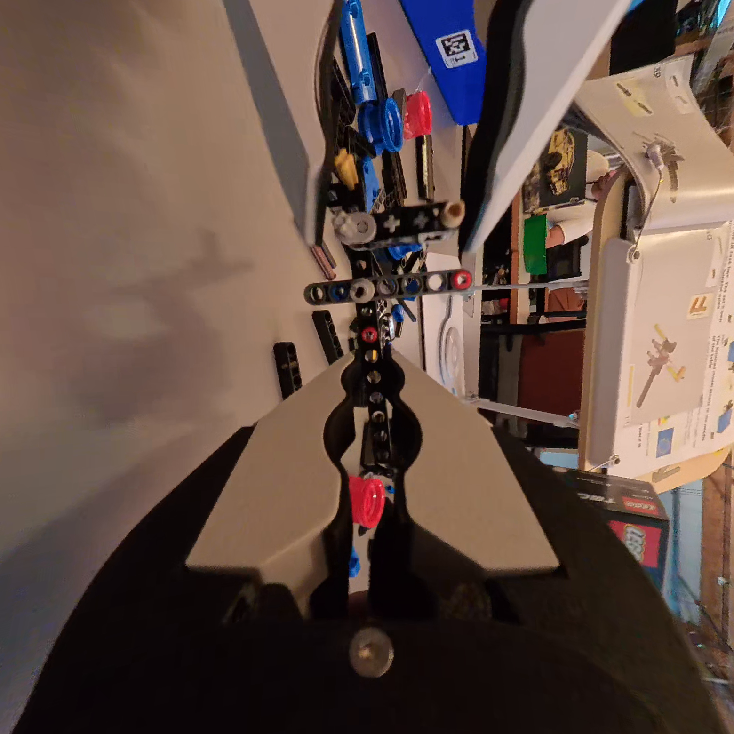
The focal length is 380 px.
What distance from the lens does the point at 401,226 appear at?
105 millimetres

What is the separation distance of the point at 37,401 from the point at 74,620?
0.232 ft

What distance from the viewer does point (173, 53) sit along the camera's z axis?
0.462ft

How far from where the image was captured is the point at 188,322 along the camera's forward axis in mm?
144

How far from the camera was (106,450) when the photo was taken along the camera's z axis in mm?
116

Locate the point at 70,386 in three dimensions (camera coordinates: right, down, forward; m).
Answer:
(-0.084, 0.006, 0.109)

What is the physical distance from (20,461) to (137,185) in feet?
0.29

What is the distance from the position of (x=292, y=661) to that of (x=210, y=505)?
0.116 ft

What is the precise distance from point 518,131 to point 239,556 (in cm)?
10.3

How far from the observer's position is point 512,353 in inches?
57.51

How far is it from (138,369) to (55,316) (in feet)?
0.09

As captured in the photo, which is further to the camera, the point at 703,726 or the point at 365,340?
the point at 365,340

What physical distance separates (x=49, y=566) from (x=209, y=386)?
0.07 m

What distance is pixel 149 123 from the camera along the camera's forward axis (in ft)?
0.43

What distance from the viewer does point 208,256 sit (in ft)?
0.50

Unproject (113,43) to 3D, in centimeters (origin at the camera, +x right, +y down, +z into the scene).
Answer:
(-7.7, -9.7, 12.3)

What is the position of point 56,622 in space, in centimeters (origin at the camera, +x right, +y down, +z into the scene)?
(-8.7, 7.2, 10.3)

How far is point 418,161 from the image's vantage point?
0.36 meters

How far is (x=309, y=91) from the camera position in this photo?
0.08 metres
